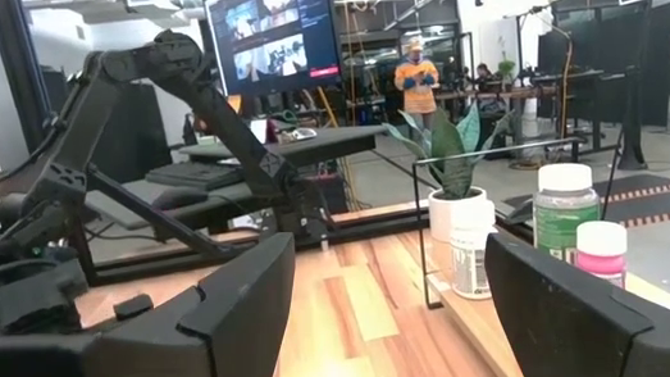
If you guide a person sharing the camera's view toward the pink bottle near <598, 234> by clock directions, with 12 straight ahead, is it closer to 3 o'clock or 9 o'clock?
3 o'clock
If a robot misplaced the small white bottle near <474, 223> onto the pink bottle near <598, 234>'s location, which direction in the image fixes it, right or left?
Left
